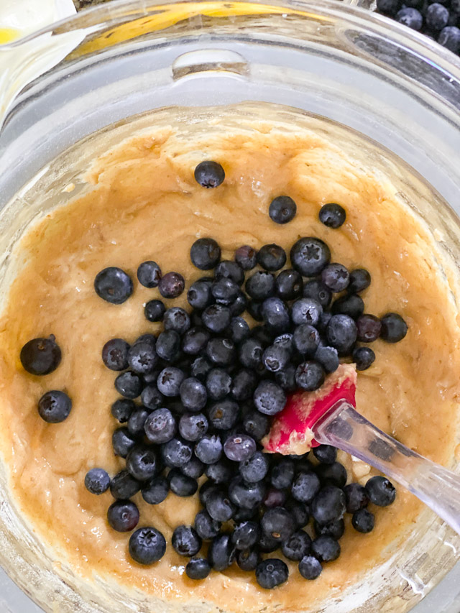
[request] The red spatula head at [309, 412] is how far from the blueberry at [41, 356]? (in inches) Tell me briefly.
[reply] From the blueberry at [41, 356] to the red spatula head at [309, 412] it is 4.4 inches.
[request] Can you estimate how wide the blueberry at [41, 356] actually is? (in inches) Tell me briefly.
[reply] The width across the blueberry at [41, 356] works out to 0.6 inches.
